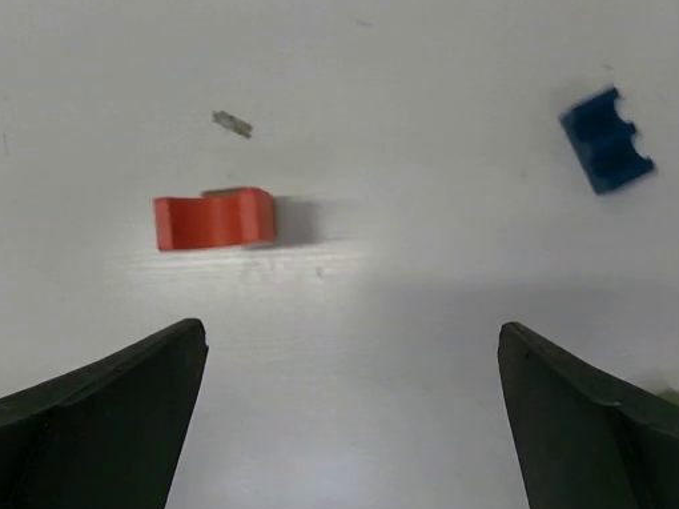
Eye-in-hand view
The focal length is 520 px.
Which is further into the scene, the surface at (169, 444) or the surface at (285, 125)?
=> surface at (285, 125)
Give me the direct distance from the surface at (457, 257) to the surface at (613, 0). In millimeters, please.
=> 201
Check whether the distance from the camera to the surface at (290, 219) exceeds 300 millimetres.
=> yes
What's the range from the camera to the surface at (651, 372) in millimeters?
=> 336
